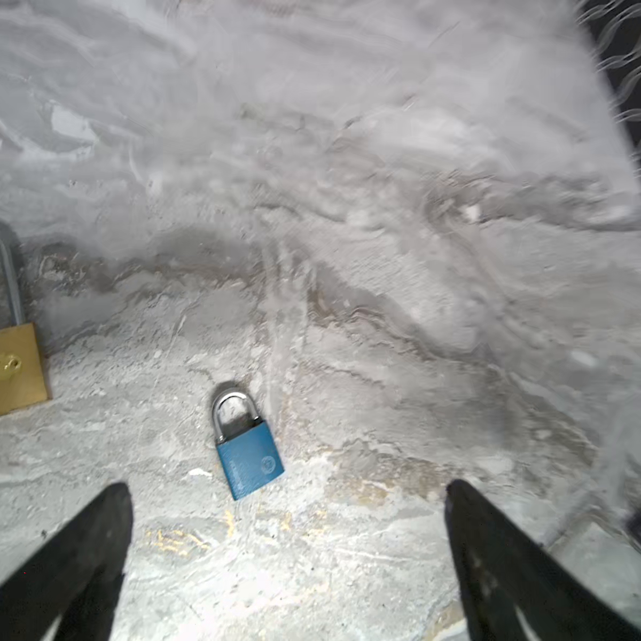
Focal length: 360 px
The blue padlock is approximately 3.6 cm in width.
